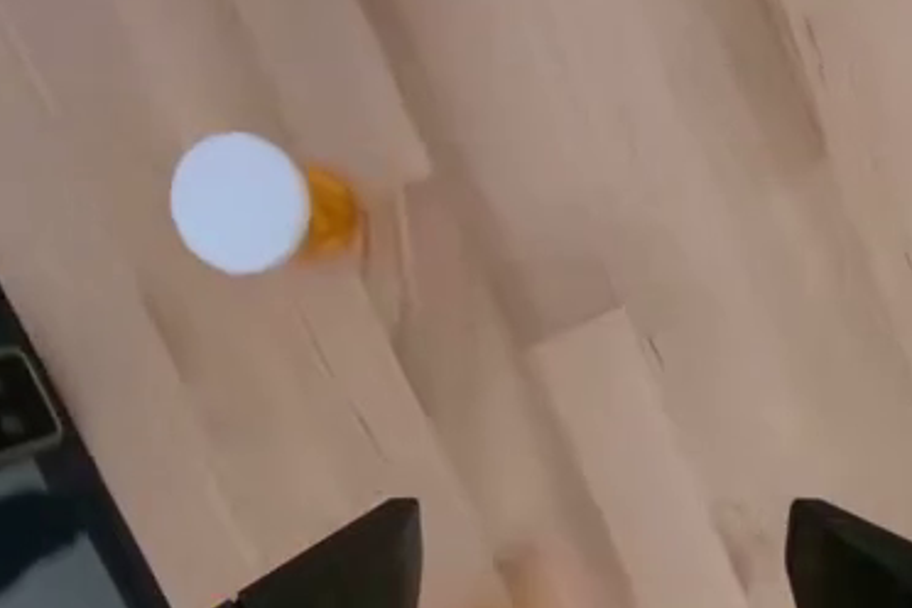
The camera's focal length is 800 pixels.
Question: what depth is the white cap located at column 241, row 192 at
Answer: approximately 10.1 in

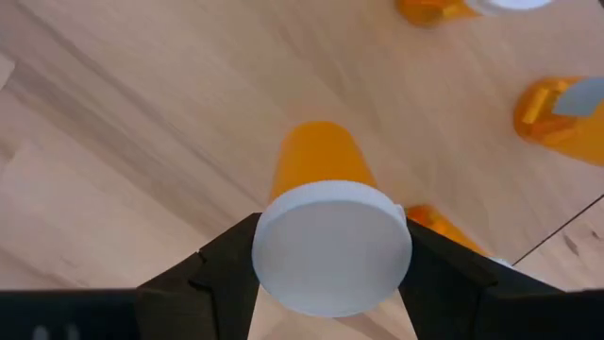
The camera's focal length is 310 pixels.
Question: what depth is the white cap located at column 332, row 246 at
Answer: approximately 3.2 in

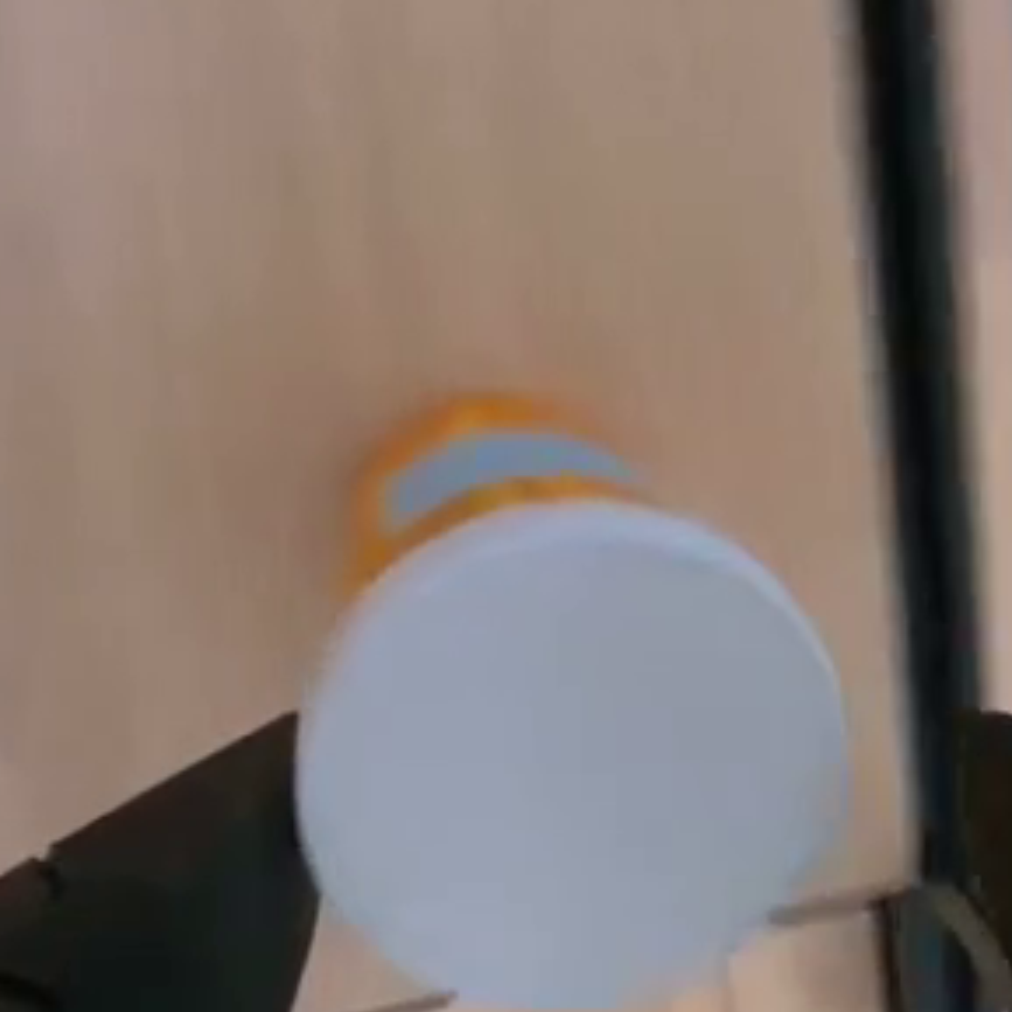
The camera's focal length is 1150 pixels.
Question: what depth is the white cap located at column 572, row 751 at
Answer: approximately 3.8 in

